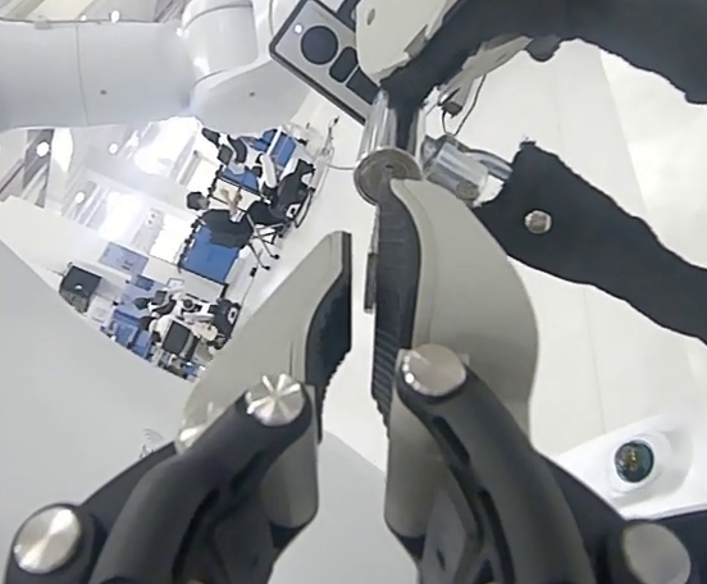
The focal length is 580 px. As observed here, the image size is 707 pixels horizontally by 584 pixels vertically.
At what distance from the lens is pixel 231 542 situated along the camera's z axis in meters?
0.082

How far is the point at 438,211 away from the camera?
107 millimetres

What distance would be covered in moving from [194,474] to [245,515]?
0.011 metres

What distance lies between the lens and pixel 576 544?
6.8 cm

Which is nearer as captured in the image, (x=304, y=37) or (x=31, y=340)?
(x=304, y=37)

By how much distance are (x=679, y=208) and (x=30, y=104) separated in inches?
23.16

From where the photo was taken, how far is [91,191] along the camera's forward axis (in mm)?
4611

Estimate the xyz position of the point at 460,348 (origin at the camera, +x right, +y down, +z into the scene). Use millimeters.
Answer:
(18, 8, 96)

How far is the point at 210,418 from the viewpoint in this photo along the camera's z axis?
0.289 ft

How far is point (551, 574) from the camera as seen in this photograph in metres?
0.065

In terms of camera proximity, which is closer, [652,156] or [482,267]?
[482,267]

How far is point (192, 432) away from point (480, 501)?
4.0 centimetres

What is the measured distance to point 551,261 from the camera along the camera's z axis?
0.606 ft

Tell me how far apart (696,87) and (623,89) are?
0.376 m

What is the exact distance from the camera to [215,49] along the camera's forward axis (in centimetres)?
53.4

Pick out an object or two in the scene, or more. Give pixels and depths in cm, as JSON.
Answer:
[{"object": "thin metal key", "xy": [375, 267], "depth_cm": 11.2}]

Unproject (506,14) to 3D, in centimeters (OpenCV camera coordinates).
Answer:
(4.7, -8.5, 16.2)
